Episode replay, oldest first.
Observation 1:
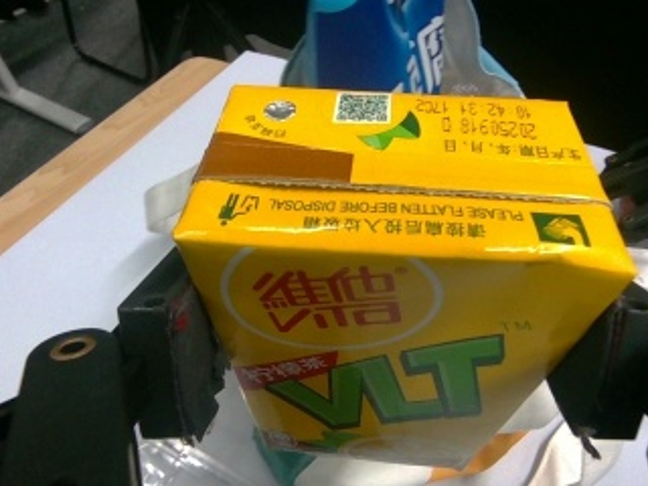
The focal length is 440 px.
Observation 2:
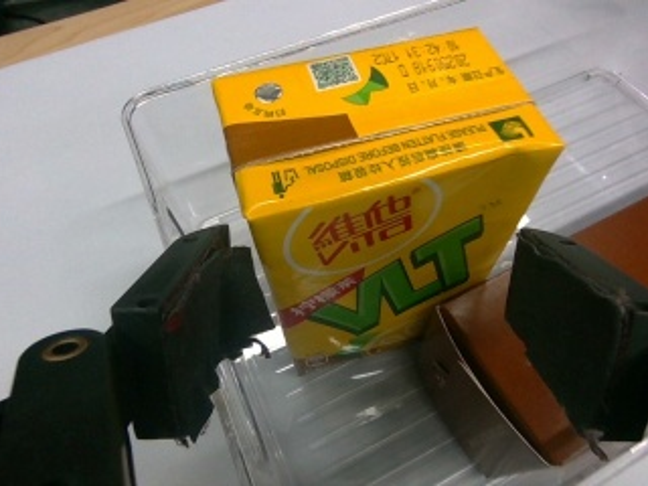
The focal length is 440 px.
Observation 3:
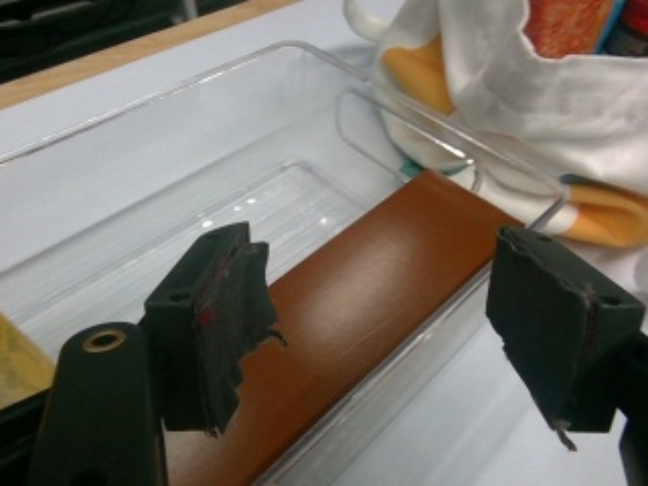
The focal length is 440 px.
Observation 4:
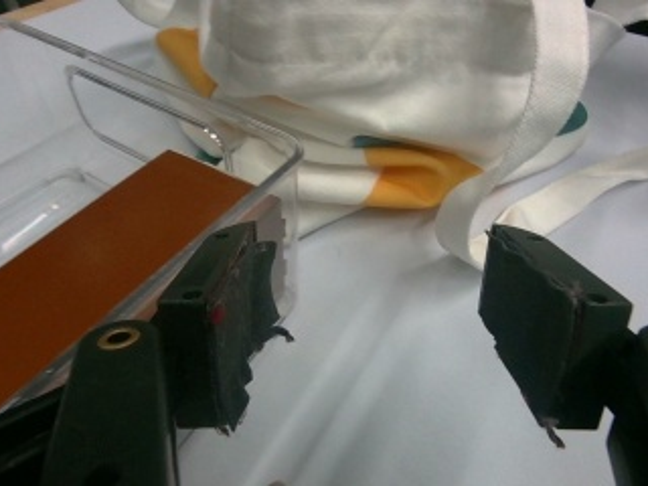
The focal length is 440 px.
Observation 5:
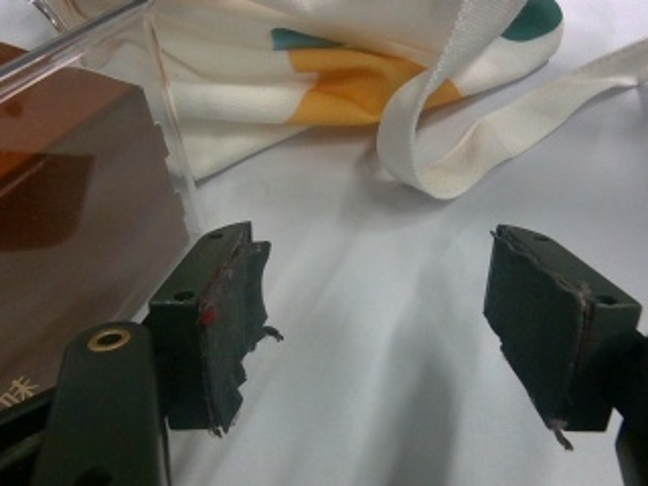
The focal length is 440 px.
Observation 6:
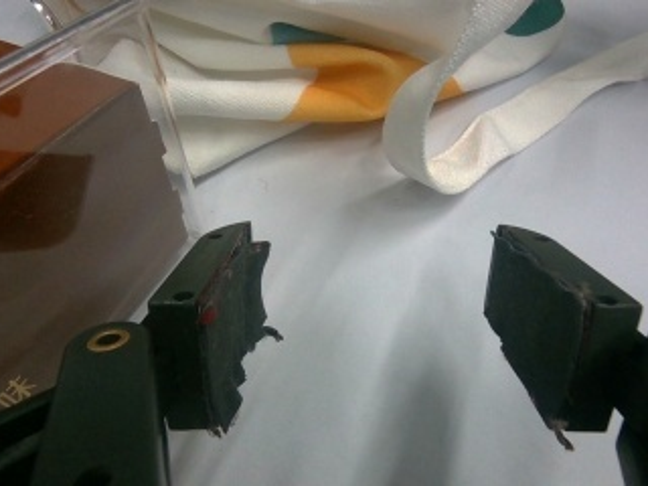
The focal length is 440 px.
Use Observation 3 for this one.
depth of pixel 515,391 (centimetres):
19.0
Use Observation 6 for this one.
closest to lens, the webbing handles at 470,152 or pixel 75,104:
pixel 75,104
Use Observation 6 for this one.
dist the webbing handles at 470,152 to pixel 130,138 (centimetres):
12.3
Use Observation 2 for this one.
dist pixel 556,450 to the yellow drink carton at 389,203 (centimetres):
7.3
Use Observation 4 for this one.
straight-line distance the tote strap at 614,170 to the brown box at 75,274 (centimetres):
27.6
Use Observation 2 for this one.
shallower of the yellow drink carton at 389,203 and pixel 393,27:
yellow drink carton at 389,203
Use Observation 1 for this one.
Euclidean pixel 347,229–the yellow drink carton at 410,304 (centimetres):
1.7
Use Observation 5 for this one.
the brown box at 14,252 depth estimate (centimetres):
8.1
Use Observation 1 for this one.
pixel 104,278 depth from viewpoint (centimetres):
32.4
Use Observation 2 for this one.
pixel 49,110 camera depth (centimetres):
26.4
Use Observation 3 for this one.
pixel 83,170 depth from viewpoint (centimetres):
27.8
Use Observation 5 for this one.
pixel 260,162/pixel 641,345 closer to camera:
pixel 641,345
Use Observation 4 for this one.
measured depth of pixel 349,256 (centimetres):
20.7
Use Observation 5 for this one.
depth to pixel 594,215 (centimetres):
16.3
